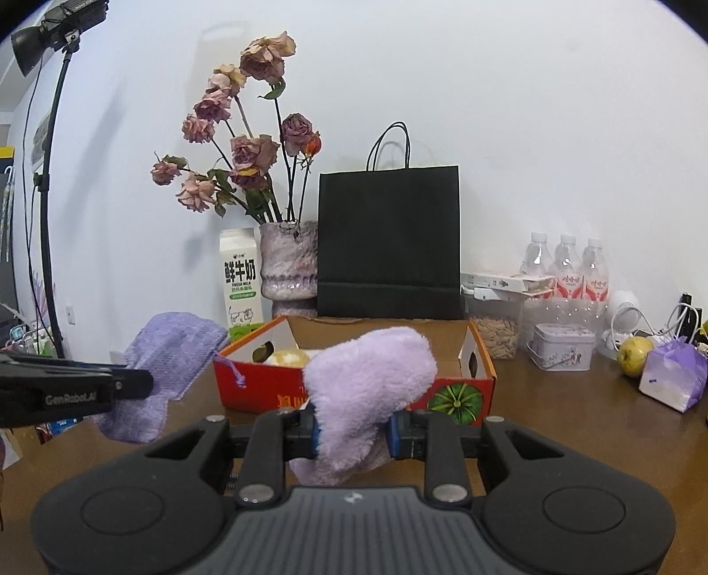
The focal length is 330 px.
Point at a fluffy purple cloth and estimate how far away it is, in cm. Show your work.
Pixel: (367, 378)
Opposite edges: (304, 375), (385, 422)
Size in pixels = √((385 − 304)² + (422 − 375)²) = 94 px
Real size ≈ 3.3 cm
Distance from the camera = focal length × real size / size in pixels = 330 × 3.3 / 94 = 11.6 cm
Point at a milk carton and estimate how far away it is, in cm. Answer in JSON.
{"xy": [237, 244], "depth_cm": 58.4}
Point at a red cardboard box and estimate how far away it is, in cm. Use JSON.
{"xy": [460, 392], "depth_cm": 31.7}
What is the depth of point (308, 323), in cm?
58.2
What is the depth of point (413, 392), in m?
0.111
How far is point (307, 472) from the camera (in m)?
0.109
